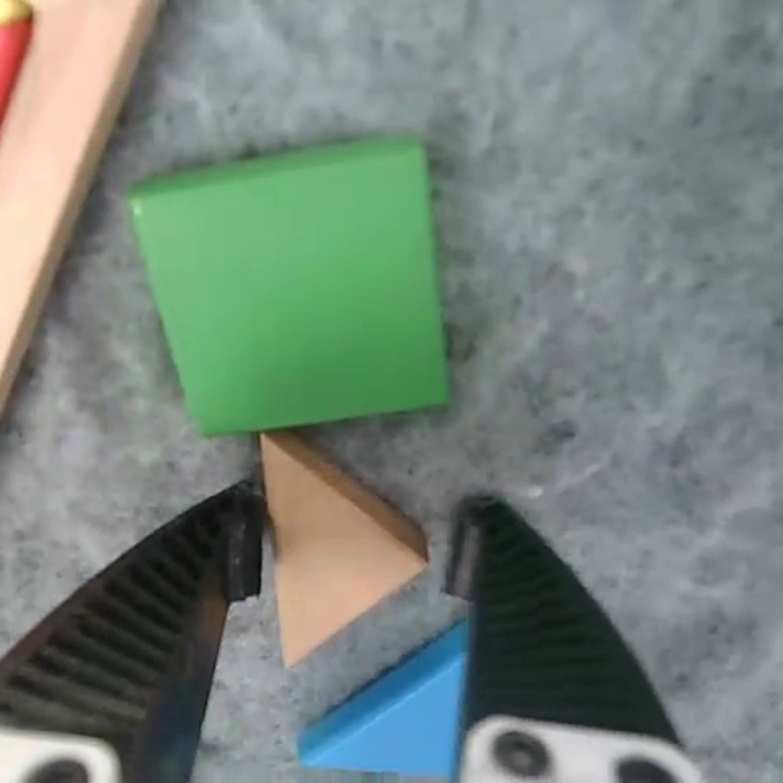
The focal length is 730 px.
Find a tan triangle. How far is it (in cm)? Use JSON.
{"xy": [348, 550], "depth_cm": 11.7}
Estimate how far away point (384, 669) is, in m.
0.138
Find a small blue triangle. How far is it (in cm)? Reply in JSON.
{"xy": [398, 725], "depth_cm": 13.4}
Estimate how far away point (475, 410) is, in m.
0.110
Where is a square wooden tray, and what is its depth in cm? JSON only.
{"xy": [87, 41], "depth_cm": 7.9}
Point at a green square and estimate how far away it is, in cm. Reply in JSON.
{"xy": [291, 261], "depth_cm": 9.5}
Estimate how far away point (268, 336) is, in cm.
9.9
